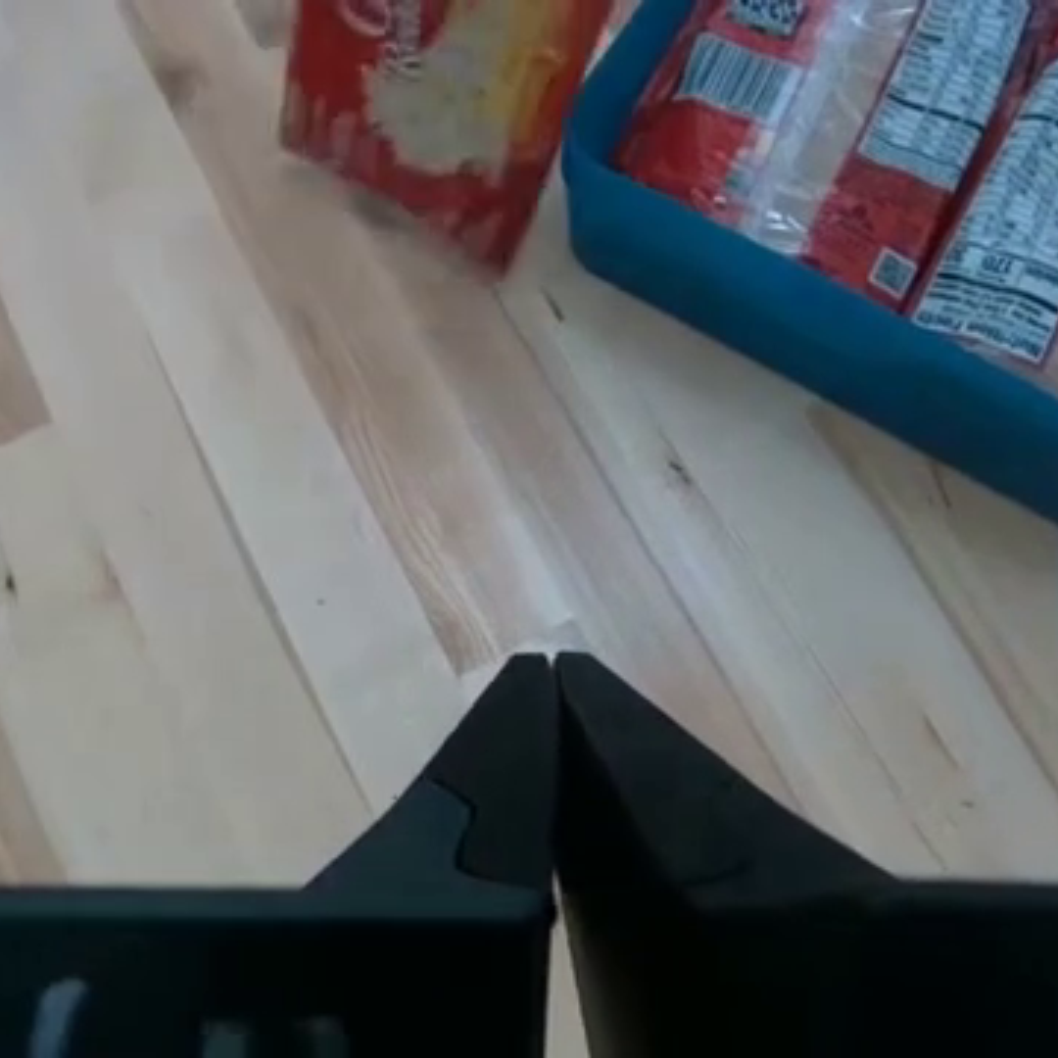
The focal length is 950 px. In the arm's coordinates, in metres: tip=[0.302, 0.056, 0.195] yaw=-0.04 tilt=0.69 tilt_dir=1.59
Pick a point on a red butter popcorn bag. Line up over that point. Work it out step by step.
Red butter popcorn bag: pixel (433, 83)
Spot straight below the gripper: (520, 796)
Offset right in the image ≈ -0.025 m
Offset up in the image ≈ 0.232 m
Image right, in the arm's axes = (cos(yaw), sin(yaw)) = (cos(-0.04), sin(-0.04)) = (0.999, -0.040)
Image up, in the arm's axes = (-sin(yaw), cos(yaw)) = (0.040, 0.999)
Move = offset right * image right + offset up * image up = -0.025 * (0.999, -0.040) + 0.232 * (0.040, 0.999) = (-0.016, 0.233) m
Target = tip + move = (0.302, 0.056) + (-0.016, 0.233) = (0.286, 0.289) m
Distance to move = sqrt((-0.016)^2 + 0.233^2) = 0.234 m
Lined up to begin with (within 0.02 m)? 0.234 >= 0.02, so no
